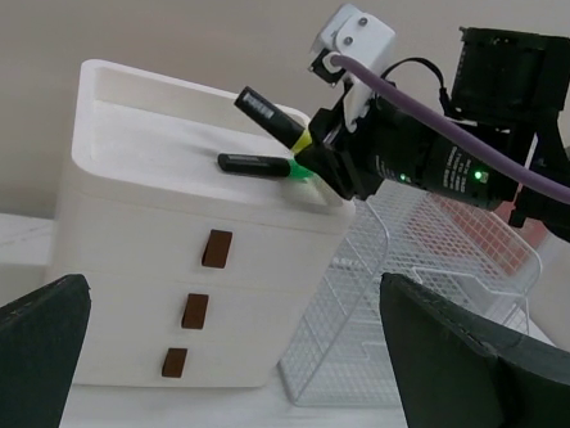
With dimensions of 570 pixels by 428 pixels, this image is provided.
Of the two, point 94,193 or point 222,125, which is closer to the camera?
point 94,193

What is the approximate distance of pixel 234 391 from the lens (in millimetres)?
579

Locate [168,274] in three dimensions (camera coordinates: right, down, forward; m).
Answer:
(-0.105, 0.055, 0.448)

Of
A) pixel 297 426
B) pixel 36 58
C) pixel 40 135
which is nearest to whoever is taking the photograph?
pixel 297 426

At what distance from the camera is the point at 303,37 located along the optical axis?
0.71 meters

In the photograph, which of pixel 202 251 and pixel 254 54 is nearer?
pixel 202 251

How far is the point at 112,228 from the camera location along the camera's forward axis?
0.41 m

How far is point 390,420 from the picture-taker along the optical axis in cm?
63.6

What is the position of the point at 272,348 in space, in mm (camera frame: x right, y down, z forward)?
(-14, 150, 554)

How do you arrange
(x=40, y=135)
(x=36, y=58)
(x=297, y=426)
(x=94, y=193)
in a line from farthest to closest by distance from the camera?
(x=40, y=135)
(x=36, y=58)
(x=297, y=426)
(x=94, y=193)

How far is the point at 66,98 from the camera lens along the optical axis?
65.6cm

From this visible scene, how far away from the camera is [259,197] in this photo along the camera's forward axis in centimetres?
44.7

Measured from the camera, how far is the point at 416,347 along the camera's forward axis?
0.381ft

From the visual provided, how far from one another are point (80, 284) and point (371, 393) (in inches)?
23.29

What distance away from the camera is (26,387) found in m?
0.10

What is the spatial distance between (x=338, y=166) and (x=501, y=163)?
0.454 ft

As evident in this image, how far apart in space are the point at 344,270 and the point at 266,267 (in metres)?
0.44

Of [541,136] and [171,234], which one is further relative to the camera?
[171,234]

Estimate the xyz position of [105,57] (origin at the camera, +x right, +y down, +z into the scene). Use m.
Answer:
(-0.233, -0.204, 0.644)

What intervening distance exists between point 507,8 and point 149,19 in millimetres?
527

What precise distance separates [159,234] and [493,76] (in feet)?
0.91

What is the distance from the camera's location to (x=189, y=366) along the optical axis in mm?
529

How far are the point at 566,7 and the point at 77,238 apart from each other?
2.624 ft
